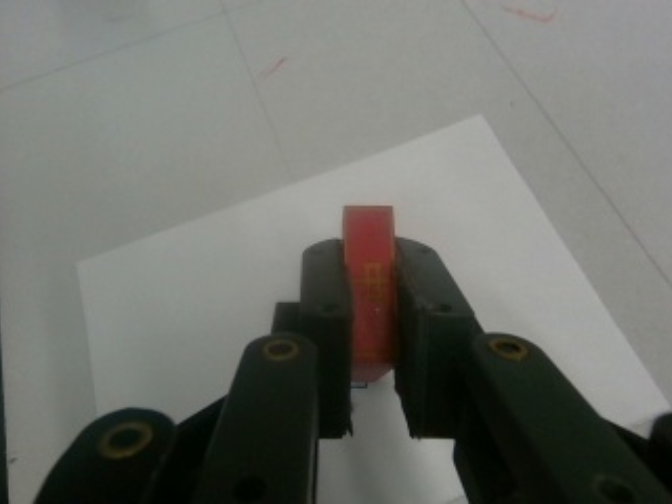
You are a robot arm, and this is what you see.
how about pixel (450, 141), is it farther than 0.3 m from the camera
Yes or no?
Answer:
no
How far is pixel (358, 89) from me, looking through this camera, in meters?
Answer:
0.173 m
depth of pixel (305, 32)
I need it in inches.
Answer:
7.3 in
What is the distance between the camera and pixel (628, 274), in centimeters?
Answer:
13.7 cm
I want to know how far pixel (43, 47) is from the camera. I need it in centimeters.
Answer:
19.5 cm
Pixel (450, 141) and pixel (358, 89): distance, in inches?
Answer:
1.6 in
